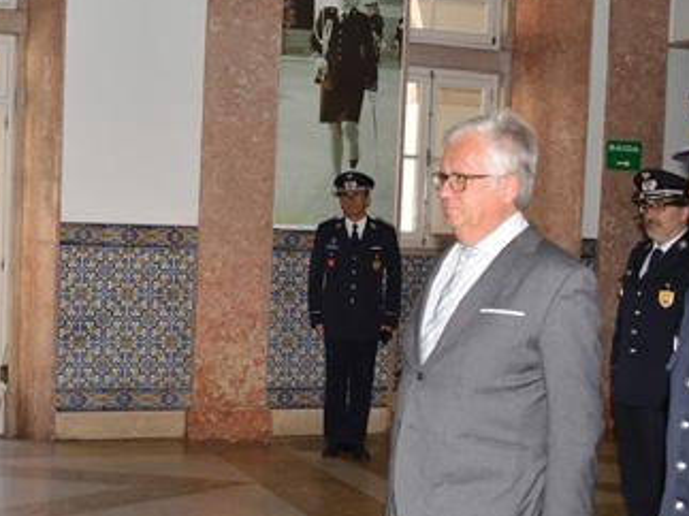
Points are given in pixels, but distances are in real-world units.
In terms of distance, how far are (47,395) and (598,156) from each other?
4.29 m

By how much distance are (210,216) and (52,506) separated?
8.30 feet

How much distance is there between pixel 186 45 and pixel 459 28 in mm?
2477

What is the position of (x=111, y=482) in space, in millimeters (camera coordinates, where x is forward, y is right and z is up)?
(6573, -1262, -1225)

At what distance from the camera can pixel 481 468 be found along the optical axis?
2.78 metres

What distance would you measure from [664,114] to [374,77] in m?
2.32

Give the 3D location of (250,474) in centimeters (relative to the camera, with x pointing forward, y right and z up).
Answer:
(699, -54, -124)

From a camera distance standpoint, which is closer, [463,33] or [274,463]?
[274,463]

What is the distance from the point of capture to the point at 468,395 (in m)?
2.81

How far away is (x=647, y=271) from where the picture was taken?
5.34m

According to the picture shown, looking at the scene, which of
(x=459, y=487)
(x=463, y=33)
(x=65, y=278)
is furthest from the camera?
(x=463, y=33)

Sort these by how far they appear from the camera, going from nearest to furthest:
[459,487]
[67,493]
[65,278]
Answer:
[459,487] < [67,493] < [65,278]

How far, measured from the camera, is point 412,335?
120 inches

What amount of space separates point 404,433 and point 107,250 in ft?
16.7

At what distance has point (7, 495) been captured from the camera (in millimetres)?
6156

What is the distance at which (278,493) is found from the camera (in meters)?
6.57

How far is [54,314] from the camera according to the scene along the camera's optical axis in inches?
299

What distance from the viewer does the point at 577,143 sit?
30.0 ft

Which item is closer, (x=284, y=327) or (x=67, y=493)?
(x=67, y=493)

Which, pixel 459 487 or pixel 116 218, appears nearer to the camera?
pixel 459 487

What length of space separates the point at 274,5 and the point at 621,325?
3698mm

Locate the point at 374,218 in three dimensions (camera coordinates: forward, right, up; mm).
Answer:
(7910, 182, 249)

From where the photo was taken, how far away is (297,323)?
27.2ft
